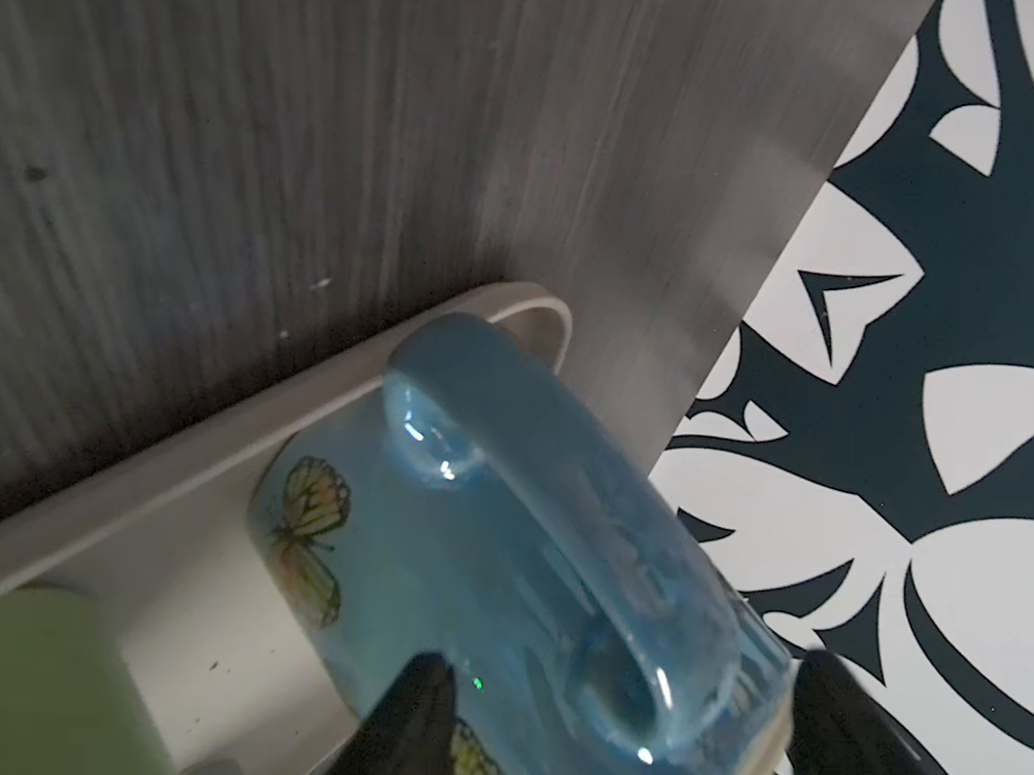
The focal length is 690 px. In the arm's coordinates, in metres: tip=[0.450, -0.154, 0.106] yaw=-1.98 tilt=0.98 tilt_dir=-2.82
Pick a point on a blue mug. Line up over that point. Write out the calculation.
Blue mug: pixel (458, 523)
Going straight down, the gripper lands at: (249, 263)
Error right in the image ≈ -0.003 m
Error up in the image ≈ -0.039 m
Image right, in the arm's axes = (cos(yaw), sin(yaw)) = (cos(-1.98), sin(-1.98)) = (-0.398, -0.917)
Image up, in the arm's axes = (-sin(yaw), cos(yaw)) = (0.917, -0.398)
Move = error right * image right + error up * image up = -0.003 * (-0.398, -0.917) + (-0.039) * (0.917, -0.398) = (-0.035, 0.018) m
Goal = tip + move = (0.450, -0.154) + (-0.035, 0.018) = (0.415, -0.136) m
Distance to move = sqrt((-0.035)^2 + 0.018^2) = 0.039 m
Already lined up (within 0.02 m)? 0.039 >= 0.02, so no
